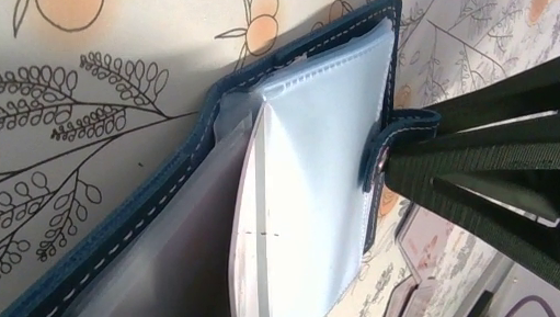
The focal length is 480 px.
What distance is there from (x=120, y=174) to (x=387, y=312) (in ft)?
0.737

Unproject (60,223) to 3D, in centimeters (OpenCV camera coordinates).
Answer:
(-4.0, 1.2, 8.1)

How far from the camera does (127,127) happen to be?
0.087 meters

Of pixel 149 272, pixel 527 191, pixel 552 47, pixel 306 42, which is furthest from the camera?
pixel 552 47

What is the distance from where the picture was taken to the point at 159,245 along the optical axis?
0.294 feet

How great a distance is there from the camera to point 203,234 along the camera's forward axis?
10.1 cm

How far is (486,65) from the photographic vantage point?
25.8 centimetres

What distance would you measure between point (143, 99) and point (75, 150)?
16mm

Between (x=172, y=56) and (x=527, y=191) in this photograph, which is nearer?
(x=172, y=56)

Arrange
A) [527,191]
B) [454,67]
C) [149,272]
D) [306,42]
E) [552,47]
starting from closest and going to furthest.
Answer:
1. [149,272]
2. [306,42]
3. [527,191]
4. [454,67]
5. [552,47]

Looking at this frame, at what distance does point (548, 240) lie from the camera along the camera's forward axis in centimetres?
16.4

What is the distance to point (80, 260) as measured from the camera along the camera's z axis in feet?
0.267

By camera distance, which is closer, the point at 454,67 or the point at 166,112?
the point at 166,112

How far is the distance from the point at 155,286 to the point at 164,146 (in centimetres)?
2.8

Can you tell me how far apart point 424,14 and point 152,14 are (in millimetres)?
120

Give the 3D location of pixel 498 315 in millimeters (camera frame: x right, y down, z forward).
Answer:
(310, 225, 698)

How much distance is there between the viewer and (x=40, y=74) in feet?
0.230

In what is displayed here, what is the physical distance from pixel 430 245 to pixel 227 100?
213 mm

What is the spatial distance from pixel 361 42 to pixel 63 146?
8.4cm

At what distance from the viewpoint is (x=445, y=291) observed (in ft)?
1.307

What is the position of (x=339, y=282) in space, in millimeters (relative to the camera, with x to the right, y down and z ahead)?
(20, 43, 166)

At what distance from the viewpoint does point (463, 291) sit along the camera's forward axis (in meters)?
0.466

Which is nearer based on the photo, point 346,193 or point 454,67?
point 346,193
